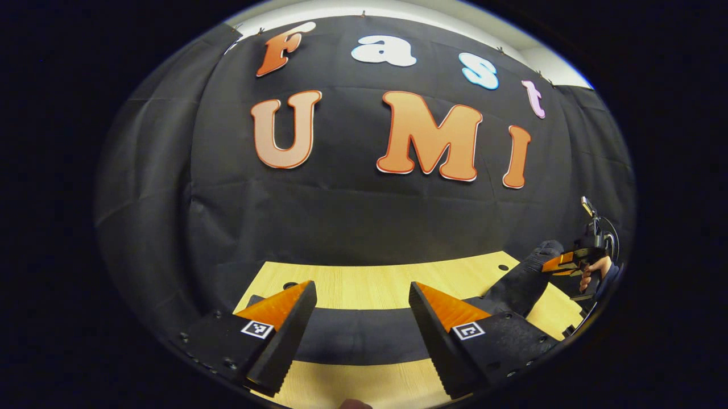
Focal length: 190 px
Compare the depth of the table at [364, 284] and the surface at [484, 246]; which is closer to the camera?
table at [364, 284]

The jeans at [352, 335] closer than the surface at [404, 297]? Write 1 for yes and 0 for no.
1

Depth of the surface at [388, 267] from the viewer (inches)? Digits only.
26.1

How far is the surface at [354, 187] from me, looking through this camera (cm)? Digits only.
57.1

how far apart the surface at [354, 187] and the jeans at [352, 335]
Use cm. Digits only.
47.9

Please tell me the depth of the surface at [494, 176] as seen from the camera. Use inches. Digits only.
22.0

